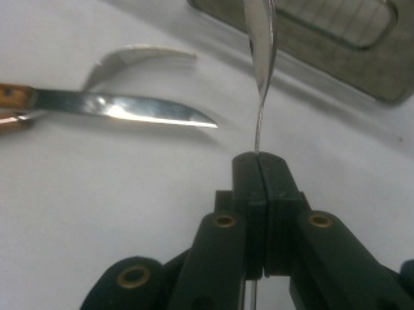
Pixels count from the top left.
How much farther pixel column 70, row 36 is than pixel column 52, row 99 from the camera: 0.029 metres.
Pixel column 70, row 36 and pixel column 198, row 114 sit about 0.109 metres from each other.
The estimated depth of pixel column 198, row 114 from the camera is 0.150 metres.
